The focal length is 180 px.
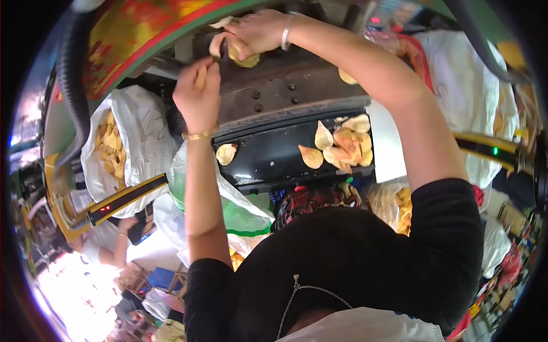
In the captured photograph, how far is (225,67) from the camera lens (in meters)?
0.282

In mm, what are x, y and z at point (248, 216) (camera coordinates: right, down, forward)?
(-130, 181, 740)

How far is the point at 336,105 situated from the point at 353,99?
1.93 inches

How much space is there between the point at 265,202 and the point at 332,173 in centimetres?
33.7

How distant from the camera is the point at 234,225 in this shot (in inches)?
26.20

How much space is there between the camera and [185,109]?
217mm

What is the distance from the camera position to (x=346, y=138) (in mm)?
464

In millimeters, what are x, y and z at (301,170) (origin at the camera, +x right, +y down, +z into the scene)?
(69, -14, 543)

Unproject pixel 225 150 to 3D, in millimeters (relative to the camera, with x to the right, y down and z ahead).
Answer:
(-174, -79, 550)

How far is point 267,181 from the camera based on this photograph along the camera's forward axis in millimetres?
571

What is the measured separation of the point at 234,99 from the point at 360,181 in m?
0.775

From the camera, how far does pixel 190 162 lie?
0.261m

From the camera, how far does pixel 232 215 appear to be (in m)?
0.695

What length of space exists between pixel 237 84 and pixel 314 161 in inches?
12.18

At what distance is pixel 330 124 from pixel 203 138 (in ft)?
1.225

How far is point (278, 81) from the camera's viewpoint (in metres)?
0.350

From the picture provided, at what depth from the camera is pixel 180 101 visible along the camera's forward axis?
209 mm
